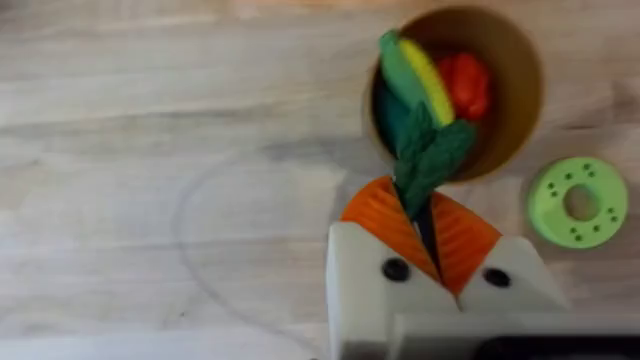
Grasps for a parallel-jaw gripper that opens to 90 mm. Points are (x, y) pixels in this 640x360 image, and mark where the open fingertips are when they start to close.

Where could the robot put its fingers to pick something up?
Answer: [[570, 202], [572, 145]]

